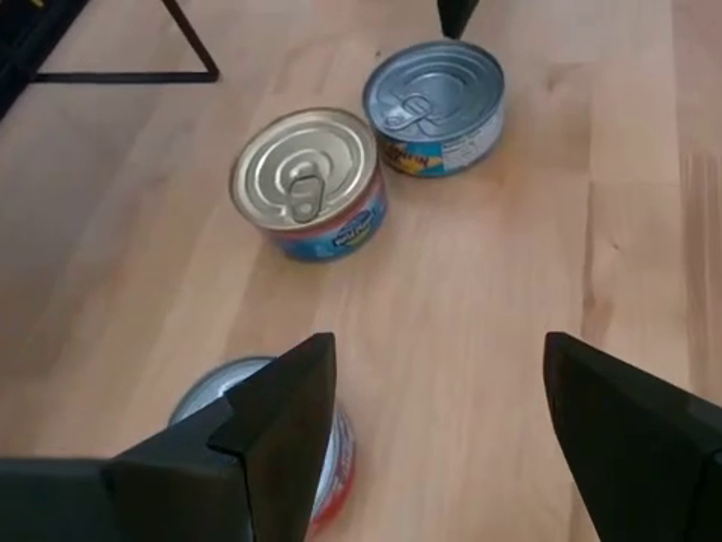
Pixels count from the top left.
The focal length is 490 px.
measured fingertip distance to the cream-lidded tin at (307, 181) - 184 millimetres.
